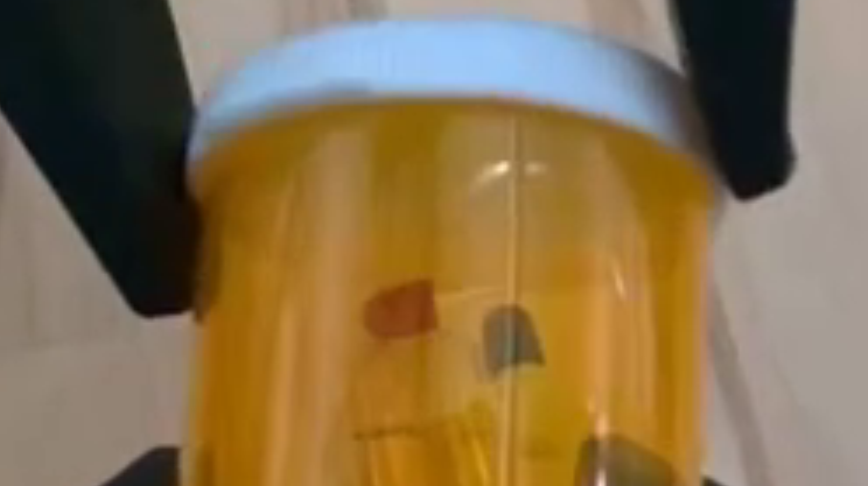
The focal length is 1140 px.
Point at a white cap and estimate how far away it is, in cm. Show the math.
Position in the image: (470, 57)
Edge pixels: (214, 93), (683, 87)
Size in the image = sqrt((683 - 214)^2 + (93 - 87)^2) = 469 px
True size: about 3.4 cm
Depth = focal length * true size / size in the image = 1140 * 3.4 / 469 = 8.3 cm
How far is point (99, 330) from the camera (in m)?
0.185
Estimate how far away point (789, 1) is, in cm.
7.4
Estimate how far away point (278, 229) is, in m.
0.082
